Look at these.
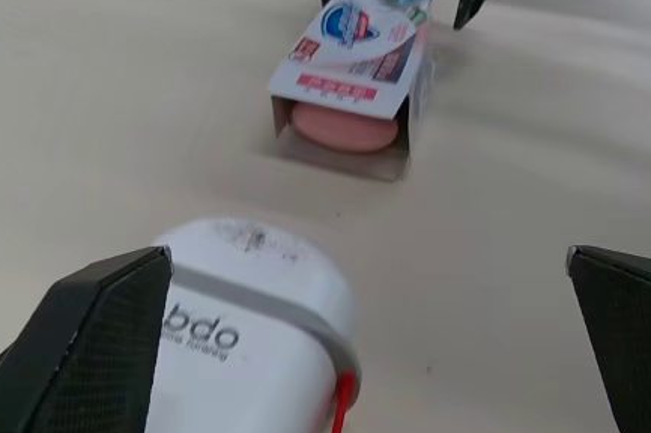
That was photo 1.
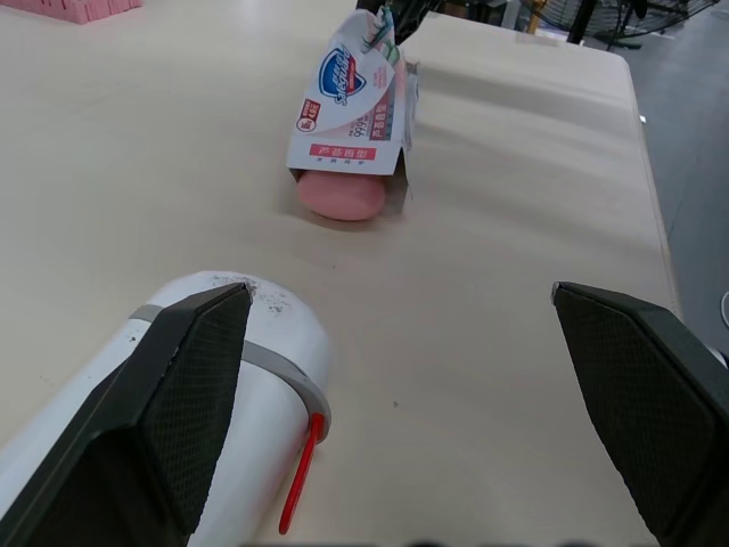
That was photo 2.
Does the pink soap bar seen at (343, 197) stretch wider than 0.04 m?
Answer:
no
